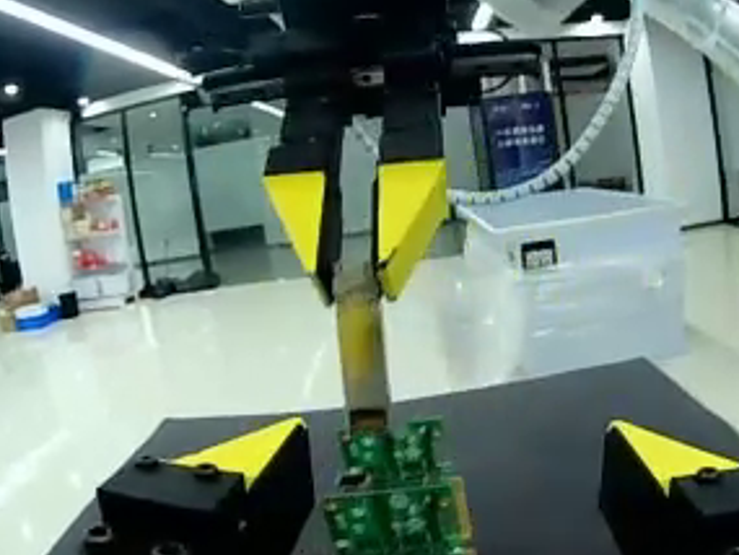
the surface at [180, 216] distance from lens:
18 ft
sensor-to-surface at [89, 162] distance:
18 ft
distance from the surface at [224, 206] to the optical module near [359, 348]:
18 ft
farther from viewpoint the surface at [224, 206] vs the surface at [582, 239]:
the surface at [224, 206]
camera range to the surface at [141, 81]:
18 ft
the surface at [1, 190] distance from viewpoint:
18 ft
